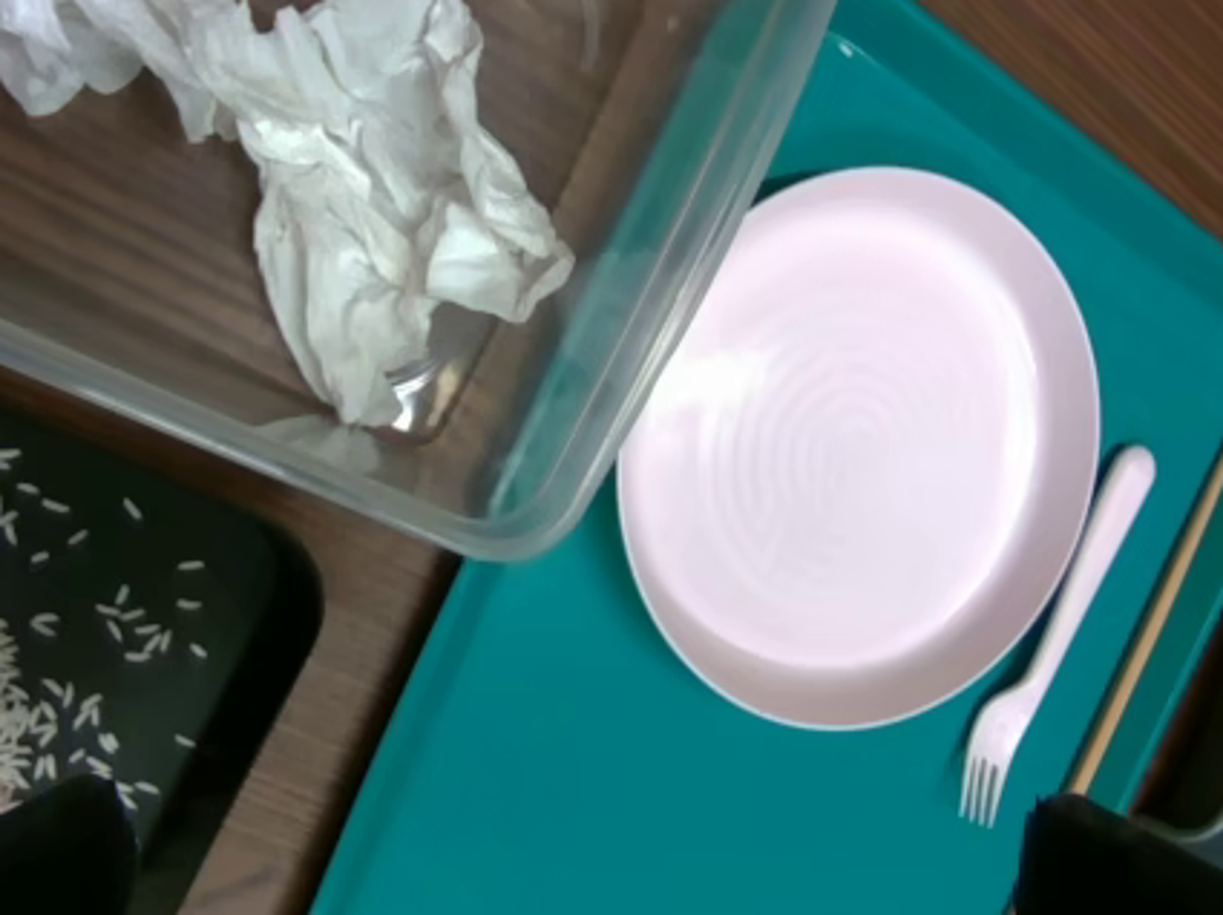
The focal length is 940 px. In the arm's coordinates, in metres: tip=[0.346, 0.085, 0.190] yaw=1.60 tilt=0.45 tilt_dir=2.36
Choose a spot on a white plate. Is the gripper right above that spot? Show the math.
White plate: pixel (858, 456)
Going straight down, the gripper lands at: (358, 513)
Error right in the picture ≈ 0.171 m
Error up in the picture ≈ 0.013 m
Picture right, in the arm's axes = (cos(yaw), sin(yaw)) = (cos(1.60), sin(1.60)) = (-0.029, 1.000)
Picture up, in the arm's axes = (-sin(yaw), cos(yaw)) = (-1.000, -0.029)
Move = error right × picture right + error up × picture up = 0.171 × (-0.029, 1.000) + 0.013 × (-1.000, -0.029) = (-0.018, 0.171) m
New position = tip + move = (0.346, 0.085) + (-0.018, 0.171) = (0.328, 0.256) m
Distance to move = √((-0.018)² + 0.171²) = 0.172 m
Lined up (within 0.02 m)? 0.172 ≥ 0.02, so no
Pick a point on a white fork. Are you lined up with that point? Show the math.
White fork: pixel (999, 726)
Going straight down, the gripper lands at: (358, 513)
Error right in the picture ≈ 0.240 m
Error up in the picture ≈ -0.094 m
Picture right, in the arm's axes = (cos(yaw), sin(yaw)) = (cos(1.60), sin(1.60)) = (-0.029, 1.000)
Picture up, in the arm's axes = (-sin(yaw), cos(yaw)) = (-1.000, -0.029)
Move = error right × picture right + error up × picture up = 0.240 × (-0.029, 1.000) + (-0.094) × (-1.000, -0.029) = (0.087, 0.243) m
New position = tip + move = (0.346, 0.085) + (0.087, 0.243) = (0.433, 0.328) m
Distance to move = √(0.087² + 0.243²) = 0.258 m
Lined up (within 0.02 m)? 0.258 ≥ 0.02, so no
